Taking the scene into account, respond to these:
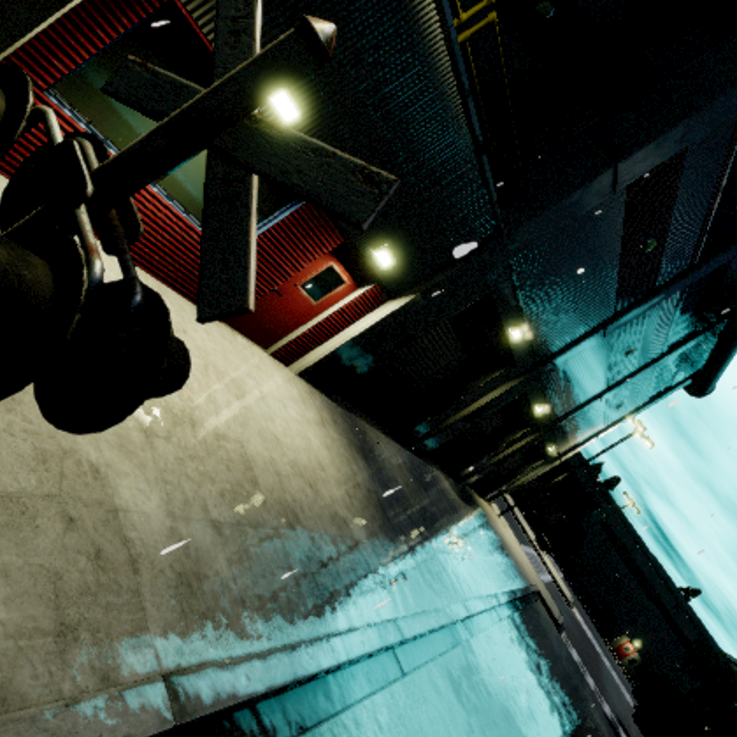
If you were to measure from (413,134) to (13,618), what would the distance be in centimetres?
714

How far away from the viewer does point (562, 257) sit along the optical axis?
12815 millimetres

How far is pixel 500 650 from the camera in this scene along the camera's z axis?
48.2 ft

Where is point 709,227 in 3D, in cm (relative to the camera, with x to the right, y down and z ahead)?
(990, -411, 1556)

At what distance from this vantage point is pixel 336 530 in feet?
27.4

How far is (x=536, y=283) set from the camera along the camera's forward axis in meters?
13.3

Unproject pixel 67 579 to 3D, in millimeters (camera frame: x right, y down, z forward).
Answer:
(-1893, 1336, 3716)

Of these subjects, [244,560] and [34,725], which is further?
[244,560]

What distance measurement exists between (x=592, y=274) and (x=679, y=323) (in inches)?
402

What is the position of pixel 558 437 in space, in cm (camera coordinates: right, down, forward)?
(979, 350, 2811)

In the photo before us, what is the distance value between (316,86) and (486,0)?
112 inches

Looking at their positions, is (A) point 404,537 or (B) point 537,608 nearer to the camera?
(A) point 404,537

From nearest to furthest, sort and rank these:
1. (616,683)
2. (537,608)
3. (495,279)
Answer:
(495,279), (537,608), (616,683)

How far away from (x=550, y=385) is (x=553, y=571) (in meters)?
38.8

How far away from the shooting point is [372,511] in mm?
10617

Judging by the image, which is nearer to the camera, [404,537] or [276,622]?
[276,622]

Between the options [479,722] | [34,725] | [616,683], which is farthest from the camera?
[616,683]

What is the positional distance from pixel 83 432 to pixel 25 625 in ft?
8.34

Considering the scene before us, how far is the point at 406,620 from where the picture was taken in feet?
28.6

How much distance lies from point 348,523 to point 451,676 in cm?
368

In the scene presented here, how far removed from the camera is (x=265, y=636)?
17.2 ft

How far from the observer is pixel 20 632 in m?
3.24

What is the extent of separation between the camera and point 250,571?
565 cm
